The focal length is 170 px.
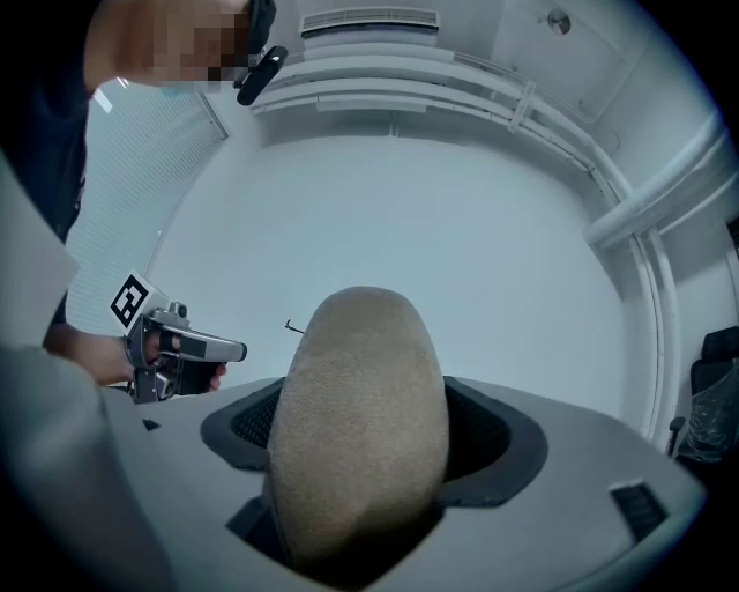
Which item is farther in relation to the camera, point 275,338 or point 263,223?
point 263,223

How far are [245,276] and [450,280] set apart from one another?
3.277 feet

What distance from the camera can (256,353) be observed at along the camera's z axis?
0.68 meters

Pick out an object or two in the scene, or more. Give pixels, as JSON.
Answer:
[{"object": "glasses case", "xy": [360, 429]}]

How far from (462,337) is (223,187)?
5.507 ft

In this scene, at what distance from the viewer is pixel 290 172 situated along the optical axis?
0.98m

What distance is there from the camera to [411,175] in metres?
0.93

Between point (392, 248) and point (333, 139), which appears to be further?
point (333, 139)

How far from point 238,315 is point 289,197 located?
720 millimetres

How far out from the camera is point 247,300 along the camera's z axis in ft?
2.44

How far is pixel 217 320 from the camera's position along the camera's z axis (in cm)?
71.8

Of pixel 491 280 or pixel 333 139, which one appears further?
pixel 333 139

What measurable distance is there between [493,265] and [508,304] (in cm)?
20.6

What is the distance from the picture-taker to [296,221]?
2.805 ft

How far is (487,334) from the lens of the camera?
2.210 feet

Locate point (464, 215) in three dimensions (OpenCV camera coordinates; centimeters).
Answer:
(52.0, -42.5, 83.9)

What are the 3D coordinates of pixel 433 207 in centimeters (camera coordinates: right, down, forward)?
(34.5, -46.4, 85.6)

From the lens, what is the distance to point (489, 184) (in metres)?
0.91
